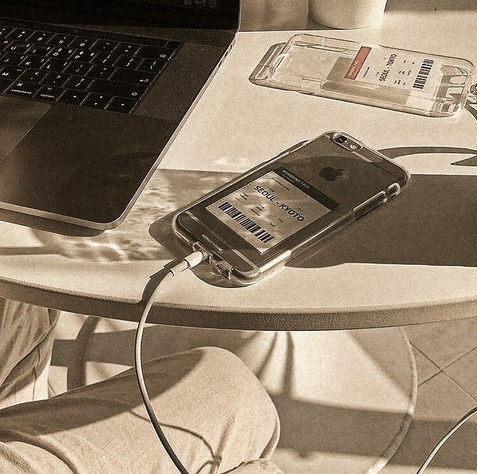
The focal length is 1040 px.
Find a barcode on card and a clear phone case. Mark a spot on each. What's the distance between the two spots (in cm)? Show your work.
Barcode on card: pixel (246, 222), depth ~ 64.3 cm
Clear phone case: pixel (368, 75), depth ~ 76.7 cm
Difference across the image ~ 14.3 cm
Depth difference = 76.7 - 64.3 = 12.4 cm
Total distance = sqrt(difference across the image**2 + depth difference**2) = sqrt(14.3**2 + 12.4**2) = 18.9 cm
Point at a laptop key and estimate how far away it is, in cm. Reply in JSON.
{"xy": [117, 89], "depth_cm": 74.6}
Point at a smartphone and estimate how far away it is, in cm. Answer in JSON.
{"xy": [287, 205], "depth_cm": 65.5}
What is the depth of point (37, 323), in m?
0.880
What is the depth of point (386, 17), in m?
0.845
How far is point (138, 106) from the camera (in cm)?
73.2
